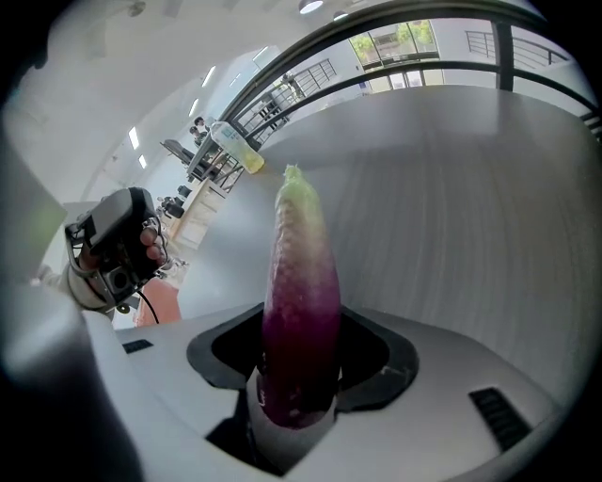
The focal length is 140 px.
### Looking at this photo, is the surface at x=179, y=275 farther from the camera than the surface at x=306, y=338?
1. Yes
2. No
1

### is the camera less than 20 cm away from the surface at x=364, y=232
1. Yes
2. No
1

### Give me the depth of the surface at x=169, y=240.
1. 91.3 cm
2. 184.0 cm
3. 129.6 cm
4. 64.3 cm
3

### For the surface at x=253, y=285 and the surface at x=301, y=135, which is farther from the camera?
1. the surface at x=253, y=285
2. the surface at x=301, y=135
2

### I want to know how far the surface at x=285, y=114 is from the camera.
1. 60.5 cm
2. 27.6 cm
1

